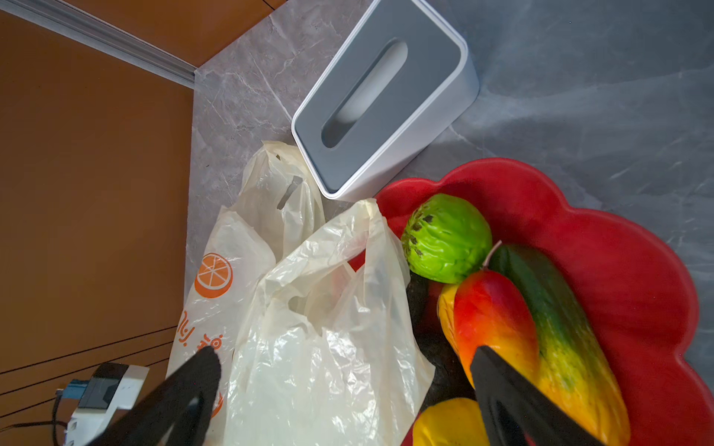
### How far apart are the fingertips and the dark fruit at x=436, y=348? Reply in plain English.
The gap between the jaw tips and the dark fruit at x=436, y=348 is about 14.8 cm.

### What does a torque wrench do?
It tightens a fastener to a set torque.

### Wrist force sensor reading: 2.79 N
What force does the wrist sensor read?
2.79 N

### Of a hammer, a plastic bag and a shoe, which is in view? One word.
Bag

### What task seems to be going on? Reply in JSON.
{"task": "handling fruit and a plastic bag"}

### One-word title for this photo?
Fruit

